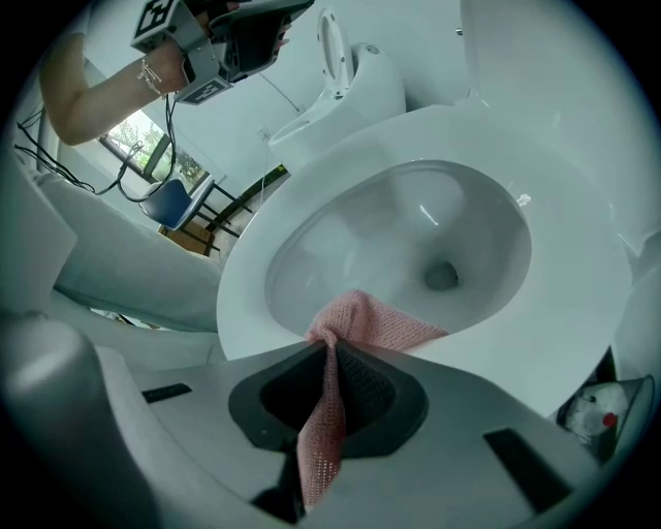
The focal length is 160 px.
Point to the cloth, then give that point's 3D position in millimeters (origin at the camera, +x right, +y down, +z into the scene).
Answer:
(377,322), at (36, 46, 117)

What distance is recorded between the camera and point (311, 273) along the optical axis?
29.4cm

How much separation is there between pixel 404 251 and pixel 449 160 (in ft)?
0.685

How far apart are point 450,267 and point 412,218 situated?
0.160 metres

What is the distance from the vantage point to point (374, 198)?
0.857 feet

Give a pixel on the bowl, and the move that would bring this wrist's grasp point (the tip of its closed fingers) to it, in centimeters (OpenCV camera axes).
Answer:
(413, 239), offset (18.7, -10.9, 21.0)

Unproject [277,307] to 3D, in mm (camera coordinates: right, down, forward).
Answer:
(-81, 63, 220)

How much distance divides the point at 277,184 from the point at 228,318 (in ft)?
4.741

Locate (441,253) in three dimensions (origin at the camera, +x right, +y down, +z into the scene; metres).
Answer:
(0.261, -0.027, 0.326)

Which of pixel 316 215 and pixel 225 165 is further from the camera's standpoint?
pixel 225 165

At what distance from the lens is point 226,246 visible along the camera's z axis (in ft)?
3.890

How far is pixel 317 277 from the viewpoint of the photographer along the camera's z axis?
29.9 centimetres

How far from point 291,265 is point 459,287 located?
0.361 meters

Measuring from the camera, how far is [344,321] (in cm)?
10.9

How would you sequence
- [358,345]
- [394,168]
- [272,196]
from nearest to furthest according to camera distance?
[358,345] < [394,168] < [272,196]

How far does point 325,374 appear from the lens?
9.4 centimetres

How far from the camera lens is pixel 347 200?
0.863ft

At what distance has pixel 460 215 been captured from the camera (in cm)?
25.4

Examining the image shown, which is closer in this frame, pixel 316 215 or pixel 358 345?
pixel 358 345

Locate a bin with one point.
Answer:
(602, 408)
